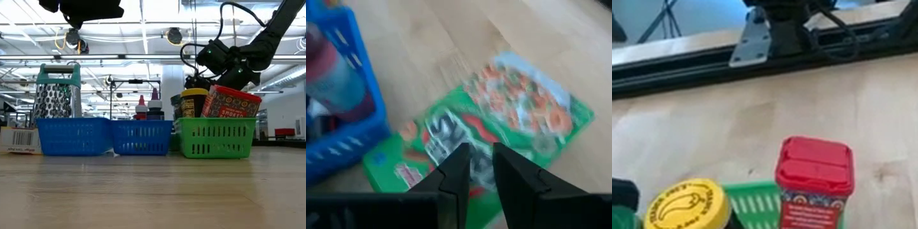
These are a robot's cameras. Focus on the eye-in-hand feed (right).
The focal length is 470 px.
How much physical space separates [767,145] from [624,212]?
23.2 cm

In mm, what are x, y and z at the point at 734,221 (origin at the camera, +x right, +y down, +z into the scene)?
(-17, 63, 276)

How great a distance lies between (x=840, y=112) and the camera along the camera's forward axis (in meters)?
0.505

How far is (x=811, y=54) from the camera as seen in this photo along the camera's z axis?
0.602 metres

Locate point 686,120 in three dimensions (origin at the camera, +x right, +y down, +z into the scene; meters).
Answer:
(-0.090, 0.009, 0.580)

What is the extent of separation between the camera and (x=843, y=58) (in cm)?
58.7

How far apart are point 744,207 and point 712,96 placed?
283 millimetres

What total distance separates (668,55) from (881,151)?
15.03 inches

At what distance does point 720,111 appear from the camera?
1.897ft

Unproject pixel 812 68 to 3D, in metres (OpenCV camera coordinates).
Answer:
(0.063, -0.057, 0.602)

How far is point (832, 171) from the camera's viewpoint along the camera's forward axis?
0.907 ft

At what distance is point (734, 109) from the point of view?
0.572m

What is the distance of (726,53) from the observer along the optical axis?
662 millimetres

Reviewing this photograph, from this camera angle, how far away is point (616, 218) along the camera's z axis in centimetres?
27.3

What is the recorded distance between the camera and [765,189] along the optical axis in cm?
34.3

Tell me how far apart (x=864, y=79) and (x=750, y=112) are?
0.456ft
